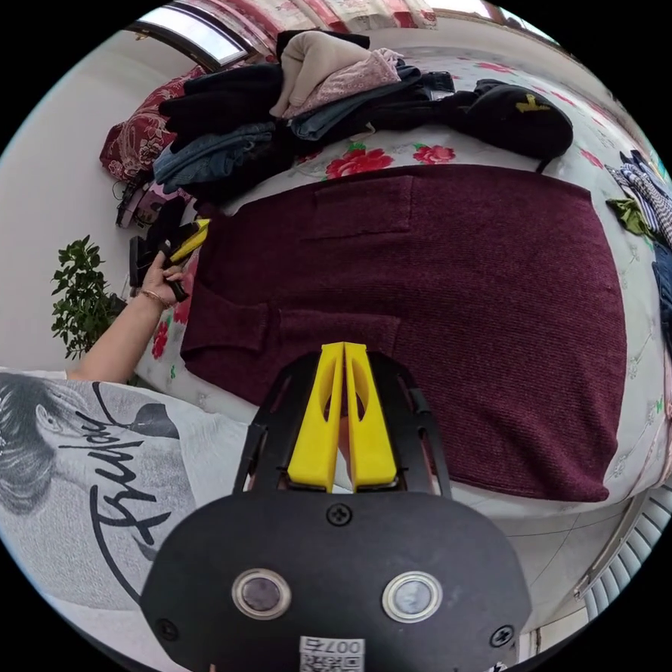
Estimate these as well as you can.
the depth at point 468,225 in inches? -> 9.3
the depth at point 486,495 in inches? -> 6.7
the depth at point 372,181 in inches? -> 12.3
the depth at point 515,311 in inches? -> 7.8
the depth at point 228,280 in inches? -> 15.8
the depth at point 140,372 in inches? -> 22.4
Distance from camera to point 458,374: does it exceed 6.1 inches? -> yes
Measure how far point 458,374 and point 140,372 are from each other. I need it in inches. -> 36.8
